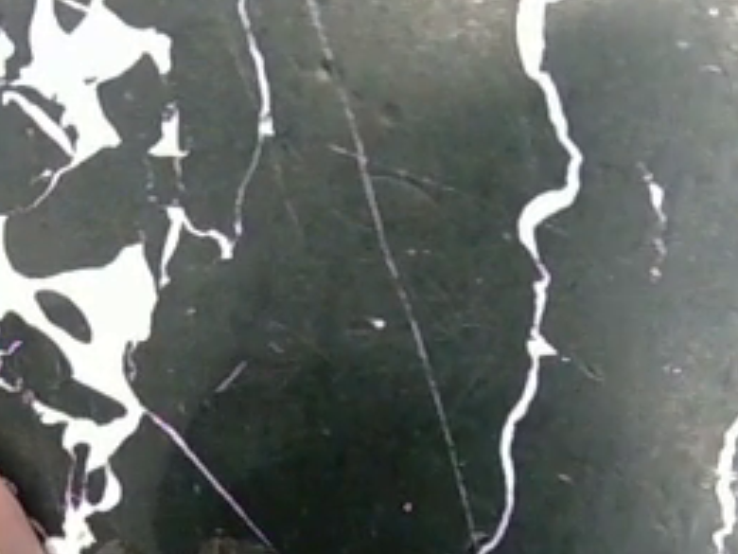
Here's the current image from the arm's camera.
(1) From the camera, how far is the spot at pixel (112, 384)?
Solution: From the viewpoint of this photo, the spot at pixel (112, 384) is 6.1 inches away.
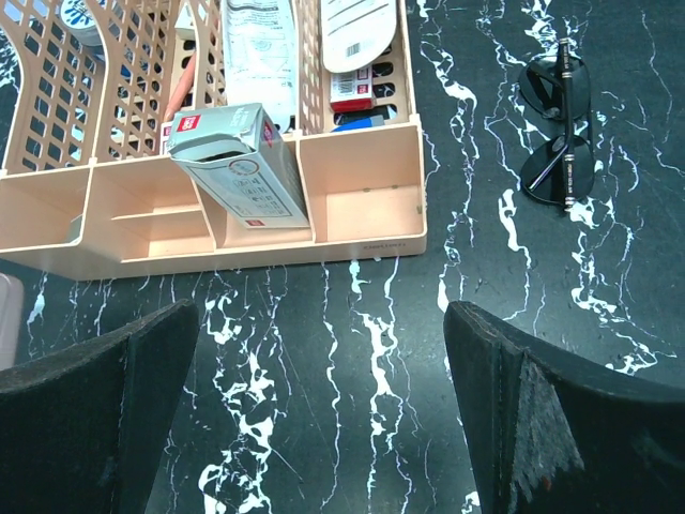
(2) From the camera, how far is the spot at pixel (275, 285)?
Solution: From the viewpoint of this photo, the spot at pixel (275, 285) is 14.0 inches away.
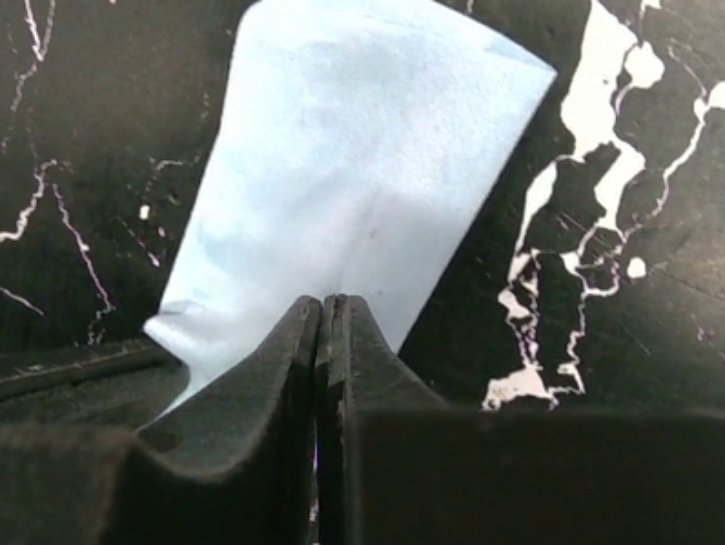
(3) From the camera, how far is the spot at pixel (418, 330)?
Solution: From the viewpoint of this photo, the spot at pixel (418, 330) is 6.9 inches away.
